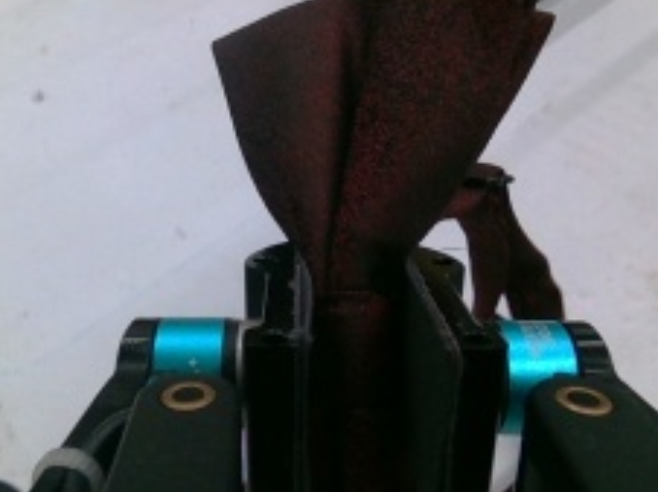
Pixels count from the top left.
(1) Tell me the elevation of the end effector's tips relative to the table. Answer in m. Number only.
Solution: 0.085
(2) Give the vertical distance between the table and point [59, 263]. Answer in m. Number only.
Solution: 0.000
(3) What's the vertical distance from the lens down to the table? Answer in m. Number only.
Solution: 0.181
